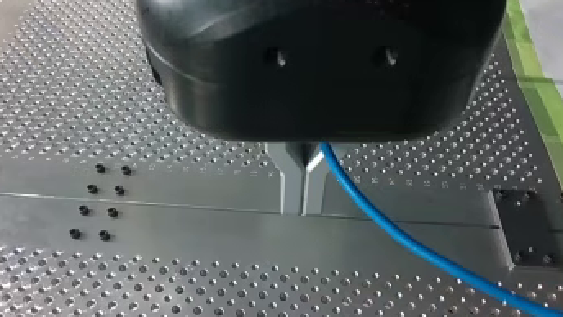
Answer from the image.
Tell me the distance from the viewpoint to the spot at (x=380, y=157). Give it in millimeters.
602
Compute the depth of the spot at (x=264, y=169) in camera coordinates. Give it in millimeters.
580
Estimate the distance that separates the spot at (x=380, y=157) and the spot at (x=20, y=77). Give it in millimeters.
491
Give me the depth of the spot at (x=20, y=77). Give it in millimeters.
672
